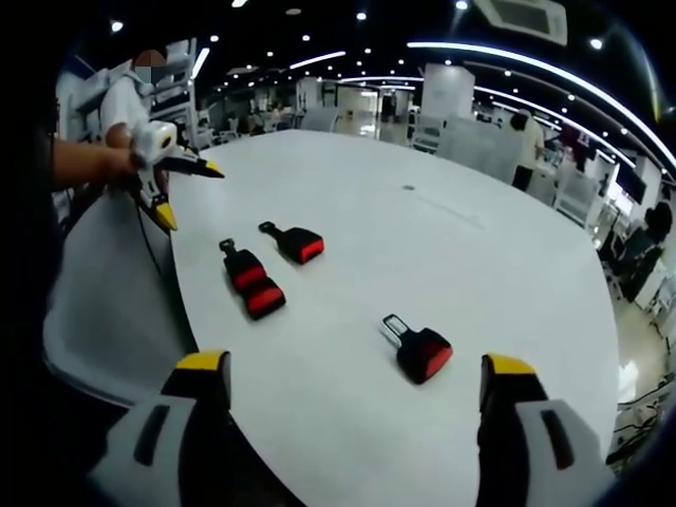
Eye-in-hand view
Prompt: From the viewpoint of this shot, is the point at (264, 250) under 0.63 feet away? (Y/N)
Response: N

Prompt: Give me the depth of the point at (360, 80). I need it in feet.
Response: 16.9

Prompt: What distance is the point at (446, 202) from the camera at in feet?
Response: 1.8

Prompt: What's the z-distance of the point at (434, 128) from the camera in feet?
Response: 8.9

